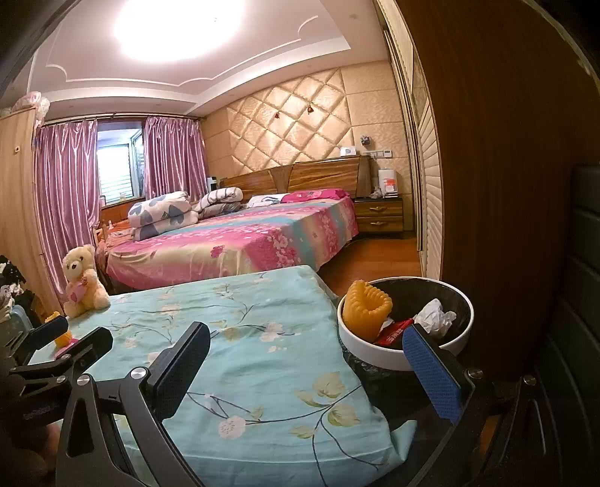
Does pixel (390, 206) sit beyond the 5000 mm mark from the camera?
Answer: No.
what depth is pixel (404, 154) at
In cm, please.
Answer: 217.7 cm.
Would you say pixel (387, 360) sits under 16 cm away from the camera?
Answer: No.
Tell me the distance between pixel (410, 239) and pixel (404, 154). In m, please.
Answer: 0.937 m.
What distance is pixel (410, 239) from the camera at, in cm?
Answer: 215.3 cm.
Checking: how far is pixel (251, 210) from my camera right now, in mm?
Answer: 1980 mm.
